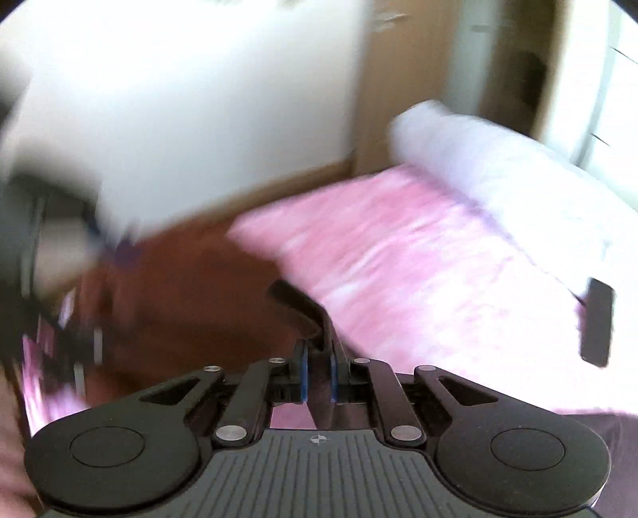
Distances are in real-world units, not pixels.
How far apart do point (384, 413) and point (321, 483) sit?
0.086ft

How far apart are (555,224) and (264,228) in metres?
0.53

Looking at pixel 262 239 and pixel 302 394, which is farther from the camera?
pixel 262 239

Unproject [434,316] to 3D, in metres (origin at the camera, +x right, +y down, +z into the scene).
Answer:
(0.156, 0.051, 0.359)

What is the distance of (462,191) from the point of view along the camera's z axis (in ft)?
1.79

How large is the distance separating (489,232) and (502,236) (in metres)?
0.03

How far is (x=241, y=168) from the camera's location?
4.472 ft

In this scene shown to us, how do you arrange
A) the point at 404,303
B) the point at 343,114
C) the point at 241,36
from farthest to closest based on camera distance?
the point at 343,114 > the point at 241,36 > the point at 404,303

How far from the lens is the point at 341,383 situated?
0.303 ft

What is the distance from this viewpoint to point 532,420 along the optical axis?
0.05 metres

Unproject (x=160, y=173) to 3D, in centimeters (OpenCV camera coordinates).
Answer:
(-63.5, -43.0, 108.2)

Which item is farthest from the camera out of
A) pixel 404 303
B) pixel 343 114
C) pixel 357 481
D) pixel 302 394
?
pixel 343 114

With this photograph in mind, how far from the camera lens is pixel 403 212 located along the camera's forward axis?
1.641ft

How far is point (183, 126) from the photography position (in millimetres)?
1017

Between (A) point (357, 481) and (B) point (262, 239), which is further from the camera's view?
(B) point (262, 239)

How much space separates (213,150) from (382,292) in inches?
44.60

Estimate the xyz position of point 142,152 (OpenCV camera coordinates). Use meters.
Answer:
(-0.666, -0.490, 0.962)

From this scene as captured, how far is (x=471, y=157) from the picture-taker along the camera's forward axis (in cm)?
49.5

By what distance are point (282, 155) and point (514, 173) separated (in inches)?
49.12

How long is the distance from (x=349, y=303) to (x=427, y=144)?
16.30 inches

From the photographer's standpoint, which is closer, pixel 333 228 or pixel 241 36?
pixel 333 228

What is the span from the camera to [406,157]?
617 mm

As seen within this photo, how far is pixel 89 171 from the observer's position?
838 millimetres
